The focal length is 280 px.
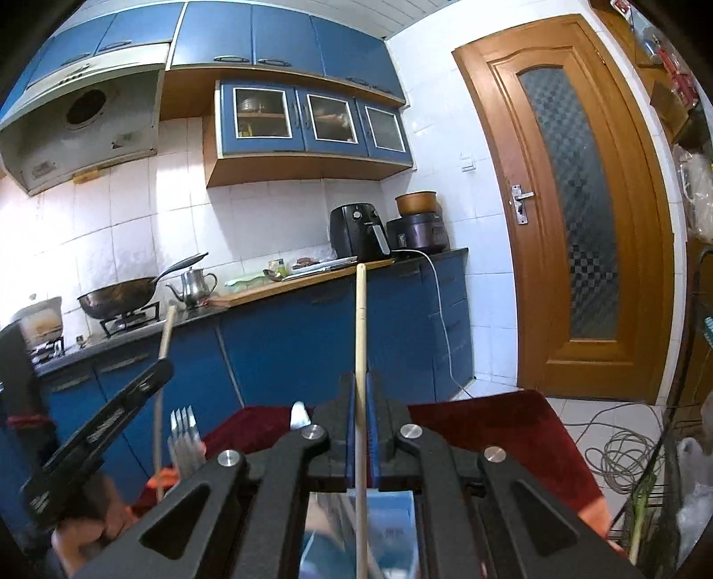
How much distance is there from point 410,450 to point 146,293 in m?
0.922

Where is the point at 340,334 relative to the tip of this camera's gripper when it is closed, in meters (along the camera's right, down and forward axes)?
(-0.057, 0.045, 0.765)

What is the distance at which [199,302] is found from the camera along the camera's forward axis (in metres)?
0.956

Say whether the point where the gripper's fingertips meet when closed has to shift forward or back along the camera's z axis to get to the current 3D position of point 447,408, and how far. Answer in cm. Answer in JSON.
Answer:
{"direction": "forward", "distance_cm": 25.5}

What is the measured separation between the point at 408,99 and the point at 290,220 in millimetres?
1043

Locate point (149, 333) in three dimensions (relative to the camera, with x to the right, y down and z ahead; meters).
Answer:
(-0.500, 0.058, 0.518)

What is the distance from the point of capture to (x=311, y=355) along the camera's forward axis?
32.56 inches

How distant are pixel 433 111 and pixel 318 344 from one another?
1.389 metres

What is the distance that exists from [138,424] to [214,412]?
23.1cm

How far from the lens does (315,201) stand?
1366mm

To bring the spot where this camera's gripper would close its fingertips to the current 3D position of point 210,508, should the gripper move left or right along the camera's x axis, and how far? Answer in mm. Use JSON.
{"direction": "left", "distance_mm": 34}

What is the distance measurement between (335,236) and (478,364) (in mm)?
1081

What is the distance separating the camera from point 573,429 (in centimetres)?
81.8

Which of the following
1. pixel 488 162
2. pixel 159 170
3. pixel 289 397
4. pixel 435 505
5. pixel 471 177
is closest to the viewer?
pixel 435 505

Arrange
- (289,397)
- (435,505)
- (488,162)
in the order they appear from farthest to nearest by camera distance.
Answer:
(488,162) → (289,397) → (435,505)

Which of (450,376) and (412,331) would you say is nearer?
(412,331)

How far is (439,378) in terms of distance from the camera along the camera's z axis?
50.12 inches

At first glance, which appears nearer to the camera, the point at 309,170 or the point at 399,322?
the point at 399,322

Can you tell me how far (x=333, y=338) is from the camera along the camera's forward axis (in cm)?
87.8

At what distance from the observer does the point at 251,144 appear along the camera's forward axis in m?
0.844

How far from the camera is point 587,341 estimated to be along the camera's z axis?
2.970 feet

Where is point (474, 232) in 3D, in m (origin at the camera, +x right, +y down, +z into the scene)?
(0.612, -0.399, 1.292)

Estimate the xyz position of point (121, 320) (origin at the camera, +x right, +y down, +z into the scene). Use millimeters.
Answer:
(-761, 35, 640)

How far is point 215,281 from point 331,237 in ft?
1.866

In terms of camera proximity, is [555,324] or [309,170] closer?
[555,324]

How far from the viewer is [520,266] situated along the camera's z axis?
3.531 ft

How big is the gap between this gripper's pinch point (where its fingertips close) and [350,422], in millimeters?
45
